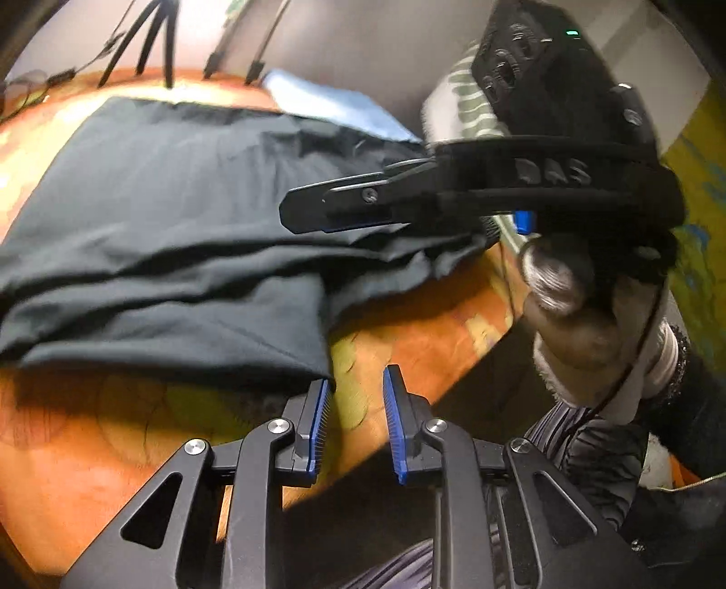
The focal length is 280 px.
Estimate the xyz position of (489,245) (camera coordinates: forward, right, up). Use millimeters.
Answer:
(327, 167, 69)

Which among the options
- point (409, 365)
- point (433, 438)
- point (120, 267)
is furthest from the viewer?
point (409, 365)

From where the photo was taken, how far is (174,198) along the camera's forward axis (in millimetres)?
134

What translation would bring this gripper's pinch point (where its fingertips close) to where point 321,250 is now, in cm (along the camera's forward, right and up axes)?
(3.1, -2.3, 6.4)

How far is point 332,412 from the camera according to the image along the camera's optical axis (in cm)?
13.2

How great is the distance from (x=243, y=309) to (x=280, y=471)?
8.0 centimetres

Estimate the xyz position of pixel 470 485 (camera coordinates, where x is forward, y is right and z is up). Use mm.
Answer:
(52, 26, -44)

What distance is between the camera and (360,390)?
0.15 m

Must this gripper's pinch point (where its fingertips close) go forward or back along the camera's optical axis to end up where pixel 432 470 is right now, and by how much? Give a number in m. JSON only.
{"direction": "back", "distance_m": 0.066}

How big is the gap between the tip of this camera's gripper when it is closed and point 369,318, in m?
0.06

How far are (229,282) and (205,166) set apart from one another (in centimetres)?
10.9

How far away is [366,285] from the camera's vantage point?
0.18 metres

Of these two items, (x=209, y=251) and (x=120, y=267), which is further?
(x=209, y=251)

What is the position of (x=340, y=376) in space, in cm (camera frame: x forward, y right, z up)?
(14.7, -1.0, -4.2)

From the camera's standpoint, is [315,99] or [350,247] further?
[315,99]

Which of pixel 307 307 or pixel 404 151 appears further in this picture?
pixel 404 151

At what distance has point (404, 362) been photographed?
178 millimetres

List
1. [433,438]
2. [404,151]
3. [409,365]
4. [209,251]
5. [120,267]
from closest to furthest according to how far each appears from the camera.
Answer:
1. [433,438]
2. [120,267]
3. [209,251]
4. [409,365]
5. [404,151]

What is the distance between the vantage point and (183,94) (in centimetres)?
22.1

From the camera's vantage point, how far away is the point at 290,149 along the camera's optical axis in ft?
0.76

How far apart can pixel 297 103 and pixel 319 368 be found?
37.1 centimetres

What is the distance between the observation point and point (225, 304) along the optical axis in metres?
0.12

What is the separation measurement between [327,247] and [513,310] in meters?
0.29

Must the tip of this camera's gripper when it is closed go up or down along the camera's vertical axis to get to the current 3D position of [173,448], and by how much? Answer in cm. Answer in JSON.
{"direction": "down", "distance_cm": 2.4}

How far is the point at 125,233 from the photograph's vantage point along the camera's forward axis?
0.10 metres

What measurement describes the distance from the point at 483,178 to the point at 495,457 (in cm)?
7.8

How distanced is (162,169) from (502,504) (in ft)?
0.80
